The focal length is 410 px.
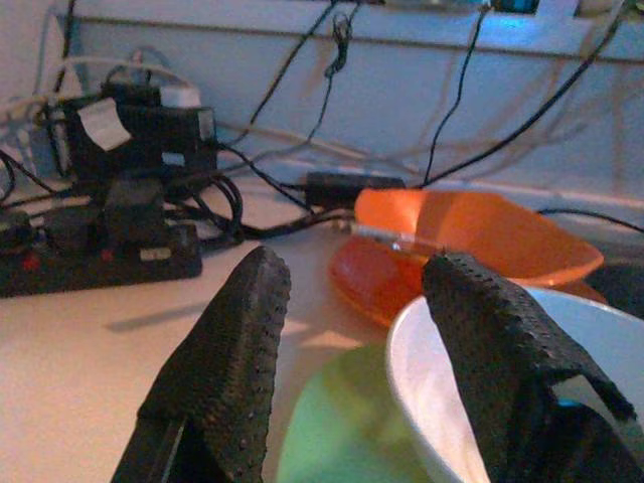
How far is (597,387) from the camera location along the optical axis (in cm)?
5.9

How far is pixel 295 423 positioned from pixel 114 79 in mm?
492

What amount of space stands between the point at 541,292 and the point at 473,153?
0.33 m

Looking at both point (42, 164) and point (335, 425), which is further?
point (42, 164)

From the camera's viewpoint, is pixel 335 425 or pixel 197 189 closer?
pixel 335 425

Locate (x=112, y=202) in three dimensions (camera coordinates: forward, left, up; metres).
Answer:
(0.310, 0.162, 0.035)

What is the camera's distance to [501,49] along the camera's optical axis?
0.45 meters

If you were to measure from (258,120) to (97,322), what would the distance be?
1.141ft

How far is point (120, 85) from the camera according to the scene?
18.47 inches

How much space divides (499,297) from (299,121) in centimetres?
50.1

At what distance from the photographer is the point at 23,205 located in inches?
17.04

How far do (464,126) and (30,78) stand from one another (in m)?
0.52

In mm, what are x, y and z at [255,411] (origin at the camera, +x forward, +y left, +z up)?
(67, 11, -27)

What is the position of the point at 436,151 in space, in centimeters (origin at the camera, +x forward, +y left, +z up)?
(52.8, -14.8, 12.6)

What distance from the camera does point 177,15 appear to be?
49.9 centimetres

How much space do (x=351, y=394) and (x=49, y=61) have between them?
1.767 ft

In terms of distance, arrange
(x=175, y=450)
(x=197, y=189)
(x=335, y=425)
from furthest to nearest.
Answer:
(x=197, y=189)
(x=335, y=425)
(x=175, y=450)

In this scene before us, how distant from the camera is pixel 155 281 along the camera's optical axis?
13.30 inches

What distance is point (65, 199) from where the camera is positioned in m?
0.44

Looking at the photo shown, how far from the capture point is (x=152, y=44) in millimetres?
530

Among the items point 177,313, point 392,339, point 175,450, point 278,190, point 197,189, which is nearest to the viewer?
point 175,450

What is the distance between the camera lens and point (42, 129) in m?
0.48

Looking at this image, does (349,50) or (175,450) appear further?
(349,50)
